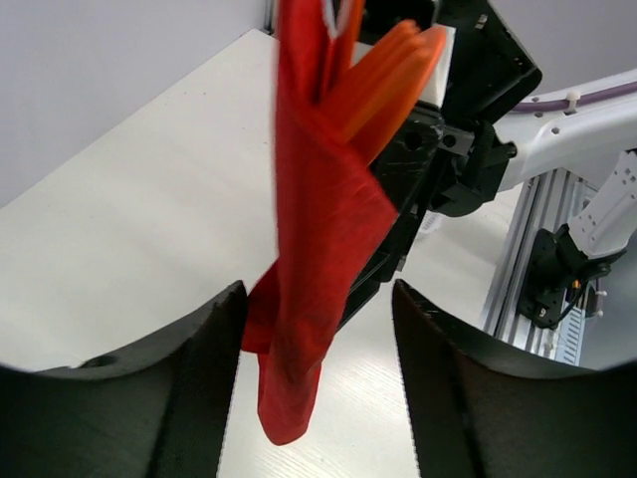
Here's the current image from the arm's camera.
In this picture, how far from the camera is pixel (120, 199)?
60.5 centimetres

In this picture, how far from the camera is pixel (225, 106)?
75.6 centimetres

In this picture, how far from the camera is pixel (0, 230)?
54.1 centimetres

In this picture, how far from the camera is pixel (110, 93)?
62.8 centimetres

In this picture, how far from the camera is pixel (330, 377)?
53.1 centimetres

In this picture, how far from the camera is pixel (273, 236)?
62.8 centimetres

